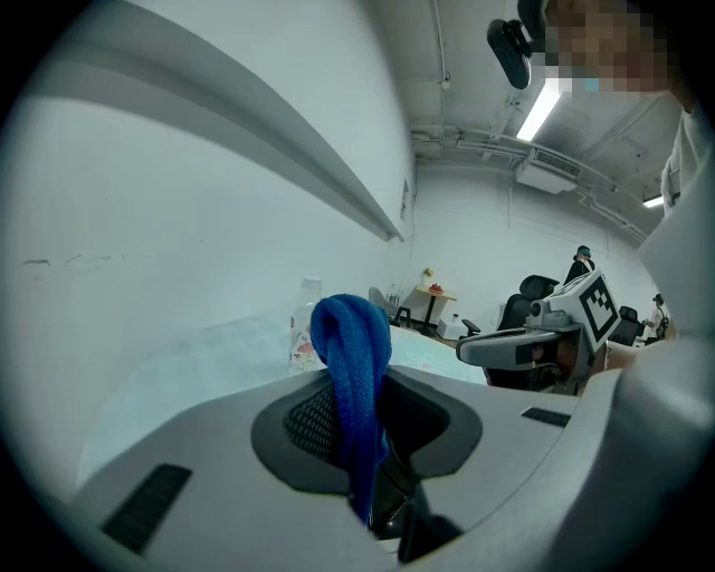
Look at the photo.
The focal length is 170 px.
<question>dist pixel 248,392 to the blue cloth at 352,363? I need it in inches.</question>
<answer>About 2.2 inches</answer>
<question>Estimate the distance from the camera to pixel 438,261. I need it in inches.</question>
<answer>About 108.7 inches</answer>
<question>Could you check which is nearer to the camera, pixel 492,299 or the blue cloth at 352,363?</question>
<answer>The blue cloth at 352,363</answer>
